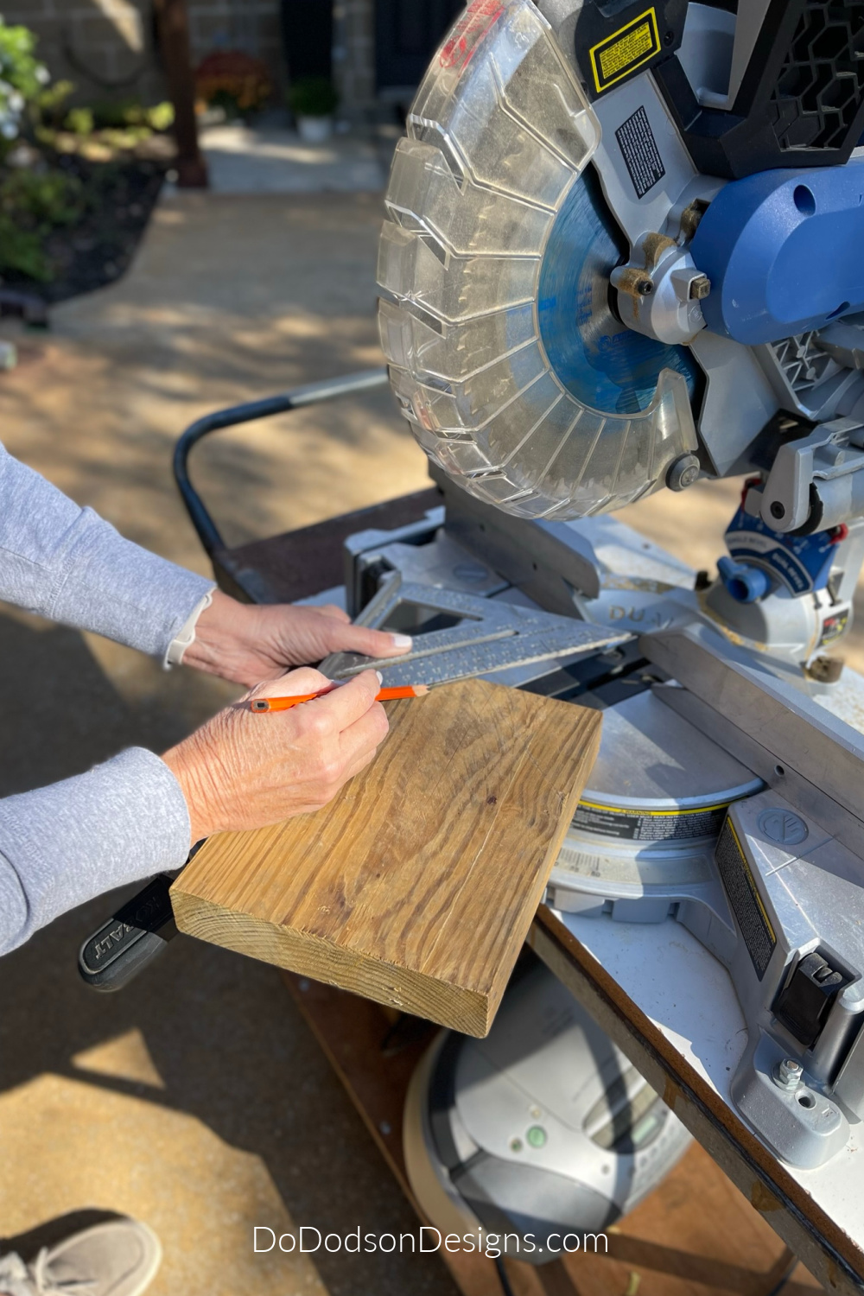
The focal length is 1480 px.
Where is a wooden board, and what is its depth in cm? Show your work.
Position in the image: (412, 858)
Edge pixels: (253, 956), (599, 738)
Size in the image = sqrt((599 - 253)^2 + (956 - 738)^2) = 409 px
Real size: about 25.4 cm
Depth = focal length * real size / size in the image = 1480 * 25.4 / 409 = 91.9 cm
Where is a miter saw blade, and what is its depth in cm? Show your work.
Position in the image: (591, 315)
Edge pixels: (573, 186), (627, 414)
Size in the image = sqrt((627 - 573)^2 + (414 - 186)^2) = 234 px
Real size: about 15.0 cm
Depth = focal length * real size / size in the image = 1480 * 15.0 / 234 = 94.9 cm
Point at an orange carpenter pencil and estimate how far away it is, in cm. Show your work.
Position in the image: (321, 692)
Edge pixels: (249, 705), (428, 689)
Size in the image = sqrt((428 - 249)^2 + (705 - 689)^2) = 180 px
Real size: about 11.8 cm
Depth = focal length * real size / size in the image = 1480 * 11.8 / 180 = 97.0 cm
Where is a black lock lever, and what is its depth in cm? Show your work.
Position in the image: (130, 938)
Edge pixels: (90, 985), (173, 878)
Size in the image = sqrt((173 - 90)^2 + (985 - 878)^2) = 135 px
Real size: about 8.6 cm
Depth = focal length * real size / size in the image = 1480 * 8.6 / 135 = 94.3 cm
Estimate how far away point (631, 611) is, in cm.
113.2
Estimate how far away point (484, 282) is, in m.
0.90
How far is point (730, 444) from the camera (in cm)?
102.1
